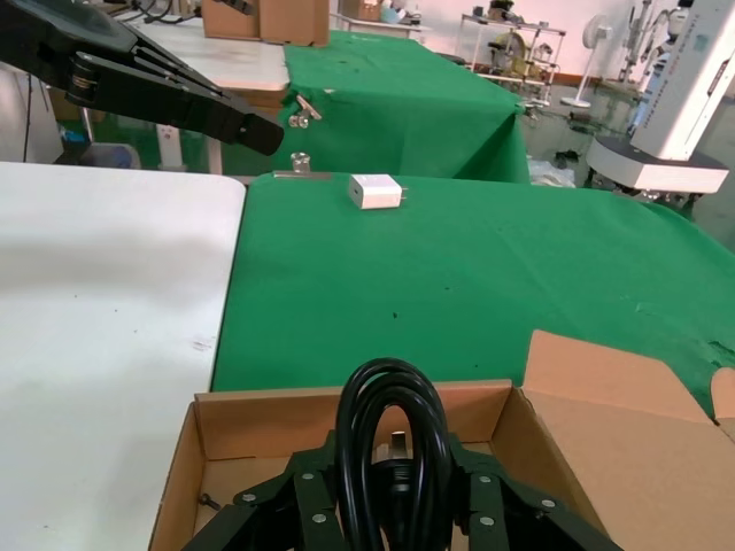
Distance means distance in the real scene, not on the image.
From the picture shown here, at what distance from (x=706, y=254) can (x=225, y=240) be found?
0.58 meters

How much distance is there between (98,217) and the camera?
1.514ft

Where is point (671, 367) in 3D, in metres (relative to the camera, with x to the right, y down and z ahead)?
(0.251, 0.075, 0.371)

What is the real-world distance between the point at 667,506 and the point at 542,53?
5852mm

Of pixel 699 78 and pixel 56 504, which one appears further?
pixel 699 78

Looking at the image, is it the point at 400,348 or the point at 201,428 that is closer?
the point at 201,428

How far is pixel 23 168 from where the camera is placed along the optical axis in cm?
52.6

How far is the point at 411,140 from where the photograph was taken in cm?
108.3

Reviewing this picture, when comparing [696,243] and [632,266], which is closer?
[632,266]

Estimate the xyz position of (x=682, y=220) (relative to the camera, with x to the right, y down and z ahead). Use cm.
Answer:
(44.7, -8.2, 63.7)

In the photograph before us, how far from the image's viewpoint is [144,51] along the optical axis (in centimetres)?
26.0

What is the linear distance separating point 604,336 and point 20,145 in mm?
1643

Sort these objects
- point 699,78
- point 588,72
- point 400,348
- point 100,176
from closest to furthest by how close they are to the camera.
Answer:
1. point 400,348
2. point 100,176
3. point 699,78
4. point 588,72

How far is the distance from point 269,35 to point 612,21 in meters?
5.30

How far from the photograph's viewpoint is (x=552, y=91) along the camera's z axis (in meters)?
5.36

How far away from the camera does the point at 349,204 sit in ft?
1.82

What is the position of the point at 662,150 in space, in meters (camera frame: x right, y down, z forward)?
(1.695, -0.741, 2.583)

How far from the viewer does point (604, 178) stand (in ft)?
9.43

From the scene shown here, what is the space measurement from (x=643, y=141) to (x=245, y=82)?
2605mm

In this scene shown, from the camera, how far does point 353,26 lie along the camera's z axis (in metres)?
3.65

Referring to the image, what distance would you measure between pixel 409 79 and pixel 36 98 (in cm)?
122.3

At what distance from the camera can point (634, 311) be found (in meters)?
0.43

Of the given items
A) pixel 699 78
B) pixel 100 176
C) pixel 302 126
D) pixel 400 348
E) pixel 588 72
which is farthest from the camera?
pixel 588 72
